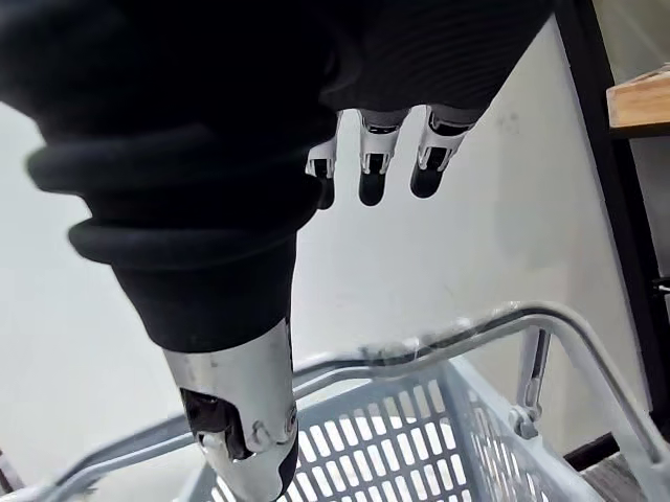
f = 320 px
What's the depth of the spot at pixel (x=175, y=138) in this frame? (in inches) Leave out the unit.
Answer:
1.9
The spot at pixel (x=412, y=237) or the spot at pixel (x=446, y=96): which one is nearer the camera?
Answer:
spot at pixel (x=446, y=96)
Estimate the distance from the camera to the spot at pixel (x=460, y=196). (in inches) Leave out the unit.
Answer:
24.0
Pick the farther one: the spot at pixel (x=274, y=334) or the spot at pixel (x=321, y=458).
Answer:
spot at pixel (x=321, y=458)
